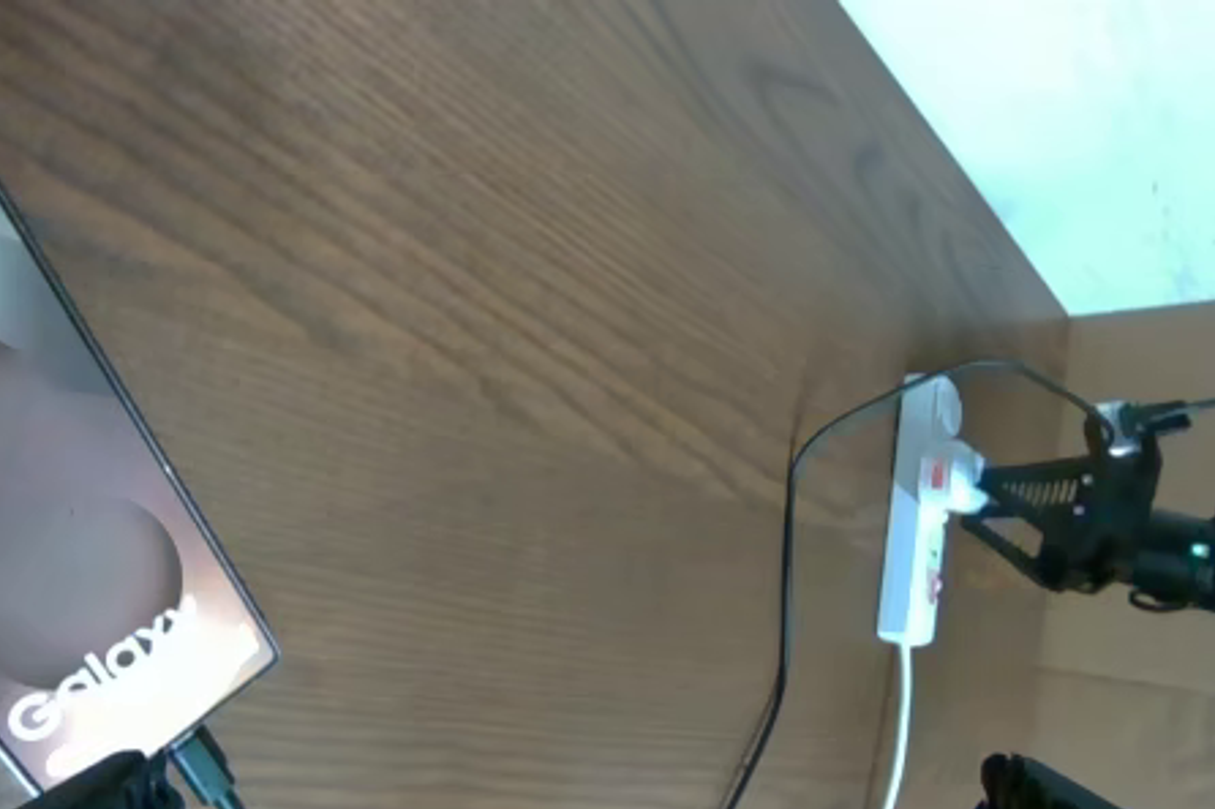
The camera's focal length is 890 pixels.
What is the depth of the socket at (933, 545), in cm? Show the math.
Physical span ≈ 20.2 cm
Edges: (922, 646), (951, 383)
Span in the image = sqrt((951 - 922)^2 + (646 - 383)^2) = 265 px
Depth = focal length * physical span / span in the image = 890 * 20.2 / 265 = 67.8 cm
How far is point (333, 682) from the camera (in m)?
0.318
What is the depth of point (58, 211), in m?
0.248
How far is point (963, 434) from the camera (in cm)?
78.0
